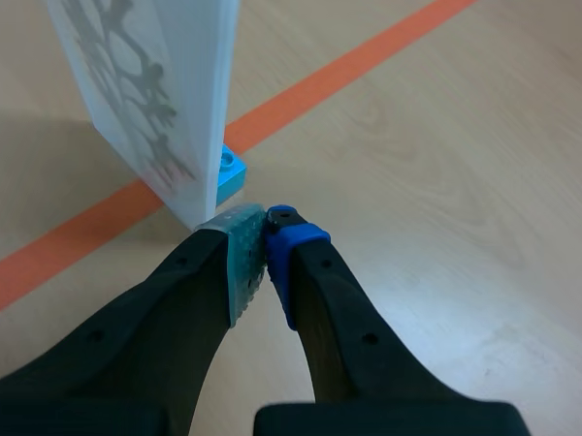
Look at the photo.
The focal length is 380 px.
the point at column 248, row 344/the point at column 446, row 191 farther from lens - The point at column 446, row 191.
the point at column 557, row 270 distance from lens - 20.9 cm.
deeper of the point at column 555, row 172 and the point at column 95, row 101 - The point at column 555, row 172.
